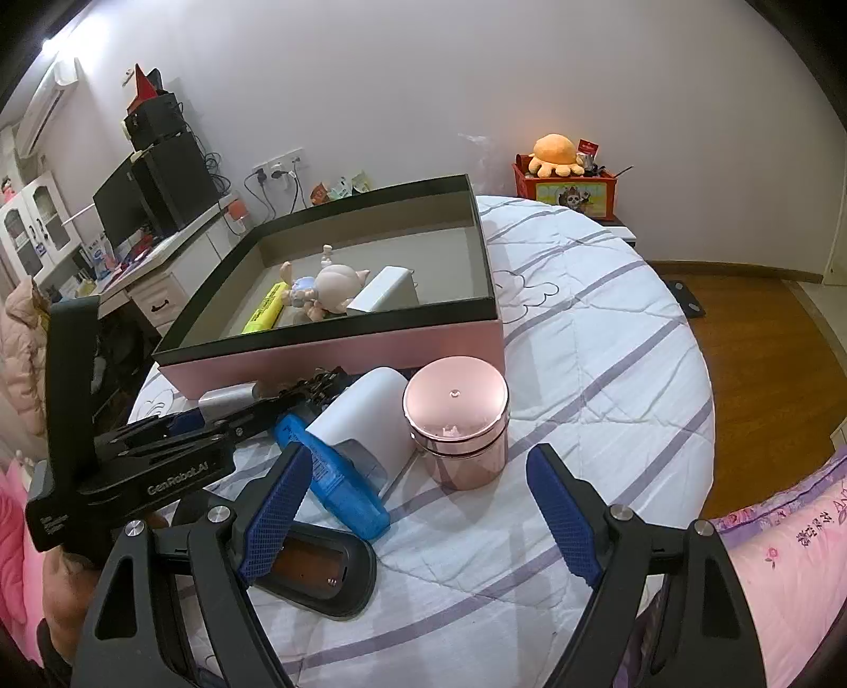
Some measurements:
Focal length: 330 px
(1) So how far is the black oval case at pixel (318, 572) from the striped white cover at pixel (583, 371) (centimetres)?
Solution: 18.6cm
(2) is the rose-gold jar thinner than 6cm across
Reply YES or NO.
Solution: YES
(3) In terms of depth, which comes first from the camera: the blue case at pixel (334, 477) or the orange plush?
Solution: The blue case
(4) how far between the white roll at pixel (366, 424) and the blue case at pixel (334, 477)
(in centimetres)
Solution: 4.0cm
